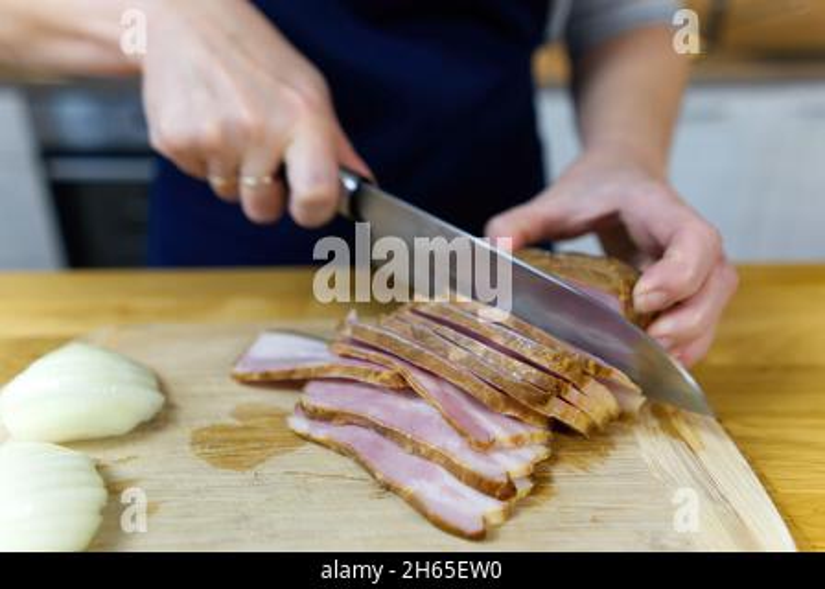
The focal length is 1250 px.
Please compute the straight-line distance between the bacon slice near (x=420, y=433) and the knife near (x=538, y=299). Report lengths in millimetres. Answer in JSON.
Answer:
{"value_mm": 89}
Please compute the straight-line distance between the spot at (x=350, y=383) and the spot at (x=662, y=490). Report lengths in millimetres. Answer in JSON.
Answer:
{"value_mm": 152}
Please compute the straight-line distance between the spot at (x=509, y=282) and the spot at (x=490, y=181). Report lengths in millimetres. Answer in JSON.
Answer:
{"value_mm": 169}
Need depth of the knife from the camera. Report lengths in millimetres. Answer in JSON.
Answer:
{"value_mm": 592}
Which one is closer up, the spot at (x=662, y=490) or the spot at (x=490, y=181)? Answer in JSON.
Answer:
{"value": "spot at (x=662, y=490)"}
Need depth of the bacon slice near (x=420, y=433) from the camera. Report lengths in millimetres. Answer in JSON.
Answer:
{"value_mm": 557}
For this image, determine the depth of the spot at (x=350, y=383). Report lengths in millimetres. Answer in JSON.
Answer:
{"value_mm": 592}
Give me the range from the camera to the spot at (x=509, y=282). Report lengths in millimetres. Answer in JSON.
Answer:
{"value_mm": 597}
